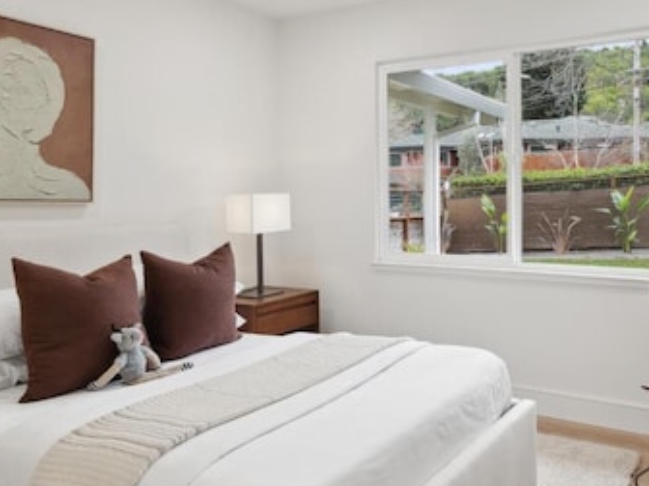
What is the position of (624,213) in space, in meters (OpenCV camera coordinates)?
(1.67, -0.17, 3.17)

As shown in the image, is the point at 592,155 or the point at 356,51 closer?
the point at 592,155

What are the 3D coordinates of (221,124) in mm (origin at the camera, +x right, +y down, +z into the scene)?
(-628, -760, 4121)

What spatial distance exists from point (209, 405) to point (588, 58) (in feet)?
8.84

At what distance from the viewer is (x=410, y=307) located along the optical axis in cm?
393

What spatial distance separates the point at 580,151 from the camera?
3.33 metres

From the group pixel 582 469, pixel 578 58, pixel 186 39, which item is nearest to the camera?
pixel 582 469

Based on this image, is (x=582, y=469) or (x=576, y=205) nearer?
(x=582, y=469)

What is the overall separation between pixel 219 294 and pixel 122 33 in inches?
63.1

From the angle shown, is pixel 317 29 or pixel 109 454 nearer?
pixel 109 454

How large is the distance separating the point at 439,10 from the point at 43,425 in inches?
119

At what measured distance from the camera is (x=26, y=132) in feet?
10.4

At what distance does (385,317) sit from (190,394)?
204 centimetres

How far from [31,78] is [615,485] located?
10.7ft

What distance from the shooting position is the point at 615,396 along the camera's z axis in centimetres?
312

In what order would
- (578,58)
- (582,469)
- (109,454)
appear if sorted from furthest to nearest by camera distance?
(578,58) > (582,469) > (109,454)

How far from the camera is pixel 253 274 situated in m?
4.43

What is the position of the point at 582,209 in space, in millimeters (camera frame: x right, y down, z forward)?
(1485, -196, 3332)

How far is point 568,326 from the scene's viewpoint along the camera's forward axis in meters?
3.27

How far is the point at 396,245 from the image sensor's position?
4.08 m

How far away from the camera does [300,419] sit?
191cm

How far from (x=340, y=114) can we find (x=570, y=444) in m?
2.53

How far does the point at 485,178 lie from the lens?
3.70m
